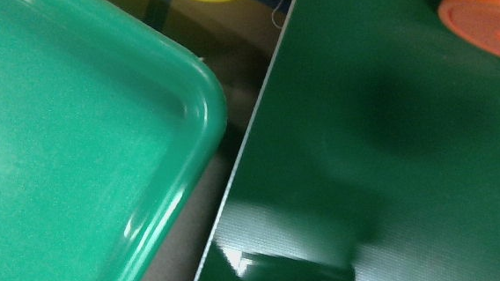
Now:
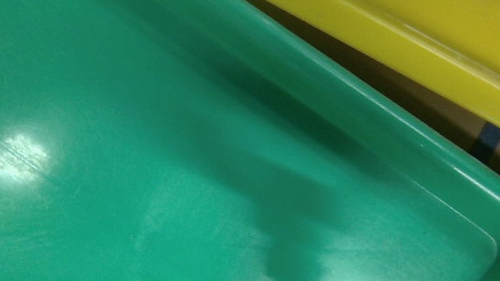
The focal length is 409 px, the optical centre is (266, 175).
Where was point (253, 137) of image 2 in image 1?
out of view
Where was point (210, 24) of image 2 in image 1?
out of view
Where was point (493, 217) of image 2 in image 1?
[148, 65]
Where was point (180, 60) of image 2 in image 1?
out of view
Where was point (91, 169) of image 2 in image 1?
out of view
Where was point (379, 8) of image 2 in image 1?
out of view
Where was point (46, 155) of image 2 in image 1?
out of view
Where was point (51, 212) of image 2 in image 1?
out of view
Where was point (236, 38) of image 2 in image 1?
out of view
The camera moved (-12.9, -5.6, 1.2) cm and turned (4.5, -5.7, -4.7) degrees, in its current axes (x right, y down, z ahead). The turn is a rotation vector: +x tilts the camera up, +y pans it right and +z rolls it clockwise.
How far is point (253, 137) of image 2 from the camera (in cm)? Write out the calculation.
In image 1: out of view, so can't triangulate
Estimated depth ≈ 20.0 cm
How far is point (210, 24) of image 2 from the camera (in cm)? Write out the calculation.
In image 1: out of view, so can't triangulate
Estimated depth ≈ 17.8 cm
